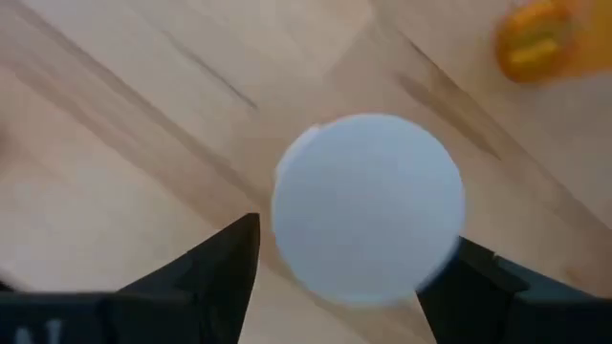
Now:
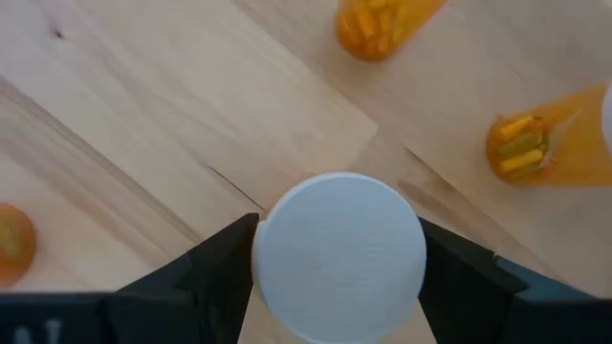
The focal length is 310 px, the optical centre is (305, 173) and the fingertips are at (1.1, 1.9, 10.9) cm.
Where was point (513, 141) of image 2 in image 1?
[526, 30]
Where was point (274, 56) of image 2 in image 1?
out of view
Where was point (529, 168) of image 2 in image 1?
[540, 60]
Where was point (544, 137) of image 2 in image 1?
[560, 23]
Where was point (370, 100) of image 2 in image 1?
out of view
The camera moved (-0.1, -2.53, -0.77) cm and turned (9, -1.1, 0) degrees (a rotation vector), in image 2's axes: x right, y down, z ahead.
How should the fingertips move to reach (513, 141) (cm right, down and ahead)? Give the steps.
In image 1: (526, 30)
Lens distortion: small
Corrected for the turn = (526, 30) rotated by (-9, 1.1, 0) degrees = (522, 84)
Disparity in y = 84 − 141 = -57 px
Pixels from centre = 84 − 173 = -89 px
Depth = (focal length × move down − pixels from centre × move ahead) / disparity = (310 × (-2.53) − (-89) × (-0.77)) / (-57) = (-784.3 − 68.53) / (-57) = -852.83 / (-57) = 15.0 cm
Right of the camera ≈ 10.3 cm
Down from the camera ≈ -1.5 cm
From the fingertips = (right, down, depth) − fingertips = (10.3, -1.5, 15.0) − (1.1, 1.9, 10.9) = (9.2, -3.4, 4.1) cm
If I closed now, would that point be between the fingertips? no
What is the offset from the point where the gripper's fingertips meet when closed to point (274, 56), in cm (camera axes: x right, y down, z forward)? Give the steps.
In image 1: out of view, so can't triangulate
Depth ≈ 14.9 cm
Right of the camera = (x − centre x) × depth / focal length = (274 − 305) × 14.9 / 310 = -1.5 cm
Down from the camera = (y − centre y) × depth / focal length = (56 − 173) × 14.9 / 310 = -5.6 cm
From the fingertips = (right, down, depth) − fingertips = (-1.5, -5.6, 14.9) − (1.1, 1.9, 10.9) = (-2.6, -7.5, 4.0) cm
If I closed now, would that point be between the fingertips? no
